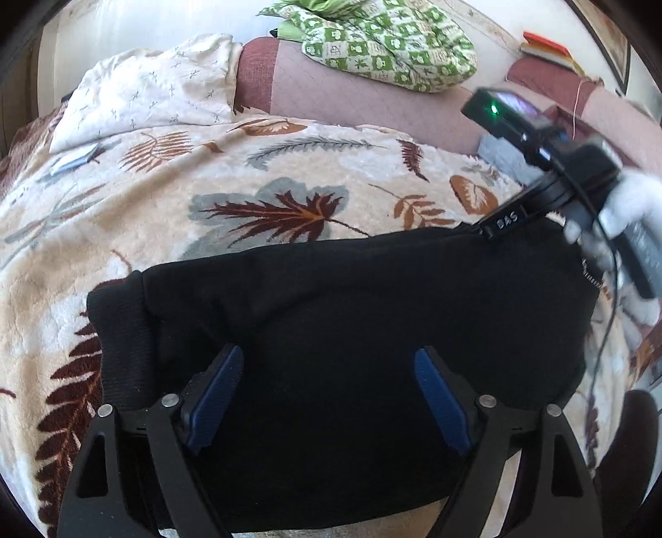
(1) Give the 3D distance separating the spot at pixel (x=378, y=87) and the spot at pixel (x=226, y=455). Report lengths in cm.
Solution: About 64.4 centimeters
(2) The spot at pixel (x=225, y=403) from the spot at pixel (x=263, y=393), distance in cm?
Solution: About 2.2 centimeters
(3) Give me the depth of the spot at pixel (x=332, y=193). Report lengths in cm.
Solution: About 24.8 centimeters
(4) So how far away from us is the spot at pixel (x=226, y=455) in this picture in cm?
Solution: About 8.2 centimeters
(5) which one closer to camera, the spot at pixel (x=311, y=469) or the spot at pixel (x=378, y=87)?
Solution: The spot at pixel (x=311, y=469)
